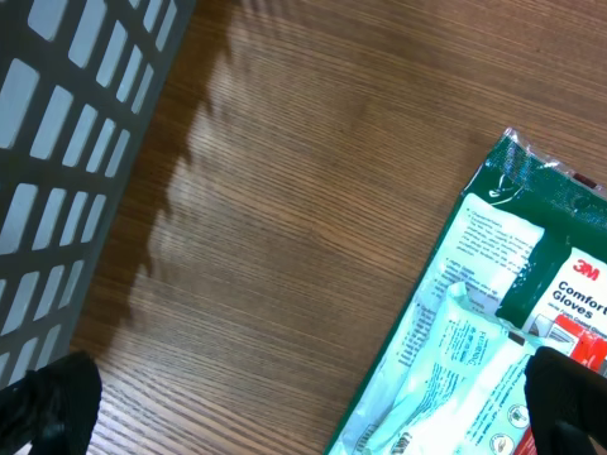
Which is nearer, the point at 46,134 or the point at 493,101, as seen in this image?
the point at 46,134

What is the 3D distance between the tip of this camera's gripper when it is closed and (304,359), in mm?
178

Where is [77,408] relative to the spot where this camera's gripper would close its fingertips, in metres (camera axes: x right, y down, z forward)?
(-0.047, 0.003, -0.012)

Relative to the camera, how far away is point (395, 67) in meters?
0.27

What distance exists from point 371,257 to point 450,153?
8.6 centimetres

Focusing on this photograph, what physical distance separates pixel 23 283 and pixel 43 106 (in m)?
0.07

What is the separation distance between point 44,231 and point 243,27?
7.17 inches

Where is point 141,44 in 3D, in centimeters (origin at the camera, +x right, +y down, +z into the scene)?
(-7.8, -8.8, 19.9)

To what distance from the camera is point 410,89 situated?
0.27m

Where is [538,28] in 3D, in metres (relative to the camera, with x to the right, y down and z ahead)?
(0.157, -0.134, 0.269)

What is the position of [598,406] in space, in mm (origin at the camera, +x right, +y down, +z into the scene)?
(49, 30, 66)

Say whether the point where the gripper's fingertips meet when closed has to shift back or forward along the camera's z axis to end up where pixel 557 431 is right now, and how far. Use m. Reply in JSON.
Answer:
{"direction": "back", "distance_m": 0.018}

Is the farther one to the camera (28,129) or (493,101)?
(493,101)

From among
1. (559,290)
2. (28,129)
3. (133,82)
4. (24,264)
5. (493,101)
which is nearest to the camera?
(28,129)

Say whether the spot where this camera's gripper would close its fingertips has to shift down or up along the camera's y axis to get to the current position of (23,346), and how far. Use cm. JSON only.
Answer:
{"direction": "down", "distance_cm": 2.1}

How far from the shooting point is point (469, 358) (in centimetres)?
23.1

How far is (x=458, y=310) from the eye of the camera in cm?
23.5

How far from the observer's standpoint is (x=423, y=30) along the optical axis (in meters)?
0.27

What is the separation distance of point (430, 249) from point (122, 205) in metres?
0.20

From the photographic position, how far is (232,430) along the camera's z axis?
0.873ft

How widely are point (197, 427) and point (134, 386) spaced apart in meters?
0.05

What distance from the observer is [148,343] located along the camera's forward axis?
269mm

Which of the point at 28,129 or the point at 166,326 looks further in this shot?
the point at 166,326

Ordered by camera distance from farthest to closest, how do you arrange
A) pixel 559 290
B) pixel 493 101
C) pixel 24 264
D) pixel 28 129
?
pixel 493 101
pixel 559 290
pixel 24 264
pixel 28 129

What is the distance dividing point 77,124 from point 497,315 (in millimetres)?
248

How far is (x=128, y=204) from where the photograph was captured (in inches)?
10.70

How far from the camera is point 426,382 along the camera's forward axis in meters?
0.24
